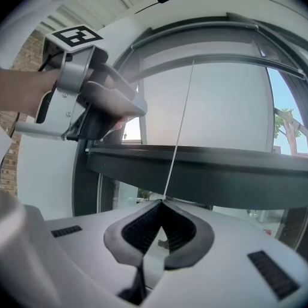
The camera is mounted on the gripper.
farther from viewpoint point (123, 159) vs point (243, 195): point (123, 159)
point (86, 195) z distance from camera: 363 millimetres
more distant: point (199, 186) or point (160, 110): point (160, 110)
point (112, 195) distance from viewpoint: 481 millimetres
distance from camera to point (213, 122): 408 millimetres
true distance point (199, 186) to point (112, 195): 501 millimetres
